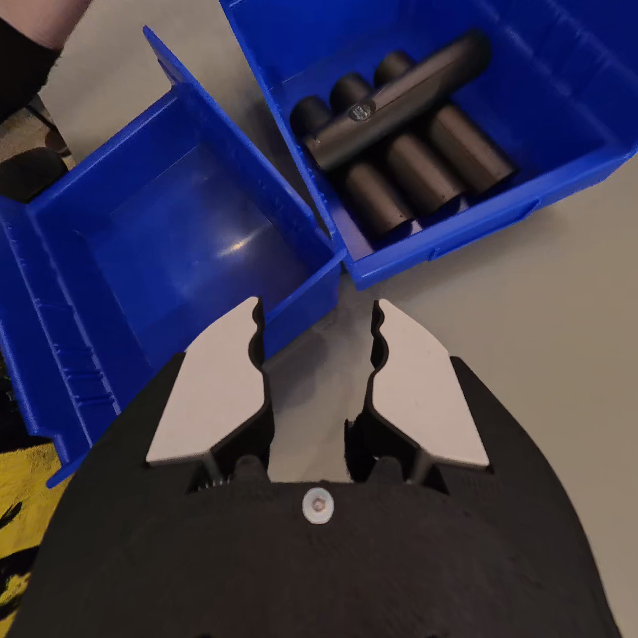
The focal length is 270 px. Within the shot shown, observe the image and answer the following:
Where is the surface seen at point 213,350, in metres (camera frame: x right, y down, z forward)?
(-0.036, 0.011, 0.092)

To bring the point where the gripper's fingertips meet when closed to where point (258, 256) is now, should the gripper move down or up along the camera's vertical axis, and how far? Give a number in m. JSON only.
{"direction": "up", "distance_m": 0.056}

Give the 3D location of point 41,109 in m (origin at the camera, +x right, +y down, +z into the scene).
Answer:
(-1.666, -1.256, 1.605)

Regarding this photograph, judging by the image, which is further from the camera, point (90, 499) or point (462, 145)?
point (462, 145)

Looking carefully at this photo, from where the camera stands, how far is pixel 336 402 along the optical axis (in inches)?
9.03

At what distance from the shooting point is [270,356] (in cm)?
23.1

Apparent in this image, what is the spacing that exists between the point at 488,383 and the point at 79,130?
581 mm

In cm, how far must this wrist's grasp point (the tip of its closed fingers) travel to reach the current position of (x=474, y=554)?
11.4

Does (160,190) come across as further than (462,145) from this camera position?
Yes

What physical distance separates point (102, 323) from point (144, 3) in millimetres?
503

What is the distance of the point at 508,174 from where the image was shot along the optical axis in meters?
0.22

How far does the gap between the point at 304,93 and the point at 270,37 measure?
0.06 m

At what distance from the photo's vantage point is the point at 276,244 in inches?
10.76

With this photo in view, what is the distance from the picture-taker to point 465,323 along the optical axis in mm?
224

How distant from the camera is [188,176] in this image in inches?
12.35

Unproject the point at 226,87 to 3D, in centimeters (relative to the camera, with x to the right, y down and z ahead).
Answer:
(-11.5, -28.9, 33.4)

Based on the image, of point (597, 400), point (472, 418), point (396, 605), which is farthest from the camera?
point (597, 400)

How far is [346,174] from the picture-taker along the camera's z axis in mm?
248

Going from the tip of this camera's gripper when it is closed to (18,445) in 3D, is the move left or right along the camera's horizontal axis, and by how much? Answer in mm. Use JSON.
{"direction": "left", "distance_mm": 194}

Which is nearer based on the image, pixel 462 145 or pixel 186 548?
pixel 186 548

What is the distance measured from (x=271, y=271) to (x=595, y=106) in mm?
269

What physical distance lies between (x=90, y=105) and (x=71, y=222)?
207 mm

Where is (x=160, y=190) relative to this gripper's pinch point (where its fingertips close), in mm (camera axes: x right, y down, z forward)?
(-187, -144, 173)

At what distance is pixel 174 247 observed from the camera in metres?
0.29

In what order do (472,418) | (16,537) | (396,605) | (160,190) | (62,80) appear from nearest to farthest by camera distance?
1. (396,605)
2. (472,418)
3. (16,537)
4. (160,190)
5. (62,80)

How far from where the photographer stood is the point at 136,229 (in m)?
0.31

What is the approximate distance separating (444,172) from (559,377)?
0.19 metres
